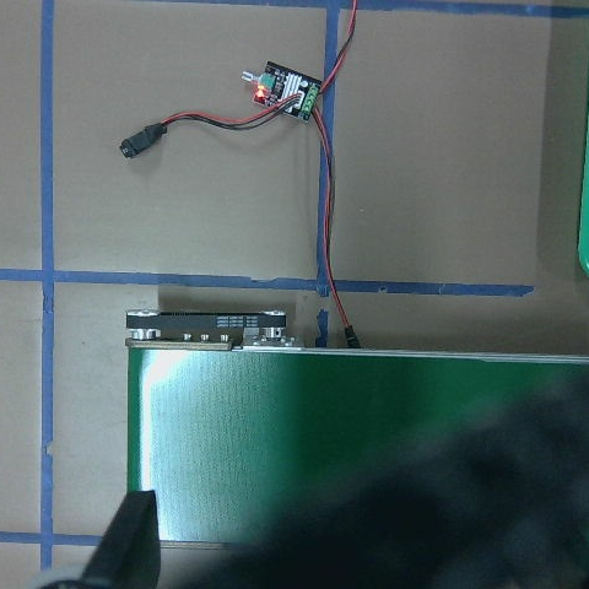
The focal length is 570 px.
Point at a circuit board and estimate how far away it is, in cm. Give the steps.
Position in the image: (280, 82)
Edge pixels: (258, 80), (314, 101)
Apparent size = √((314 - 258)² + (101 - 80)²) = 60 px
Actual size ≈ 5.1 cm
Distance from the camera = focal length · actual size / apparent size = 570 · 5.1 / 60 = 48.5 cm
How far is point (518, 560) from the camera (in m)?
0.14
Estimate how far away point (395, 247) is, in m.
0.50
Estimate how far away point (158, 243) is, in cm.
49.5
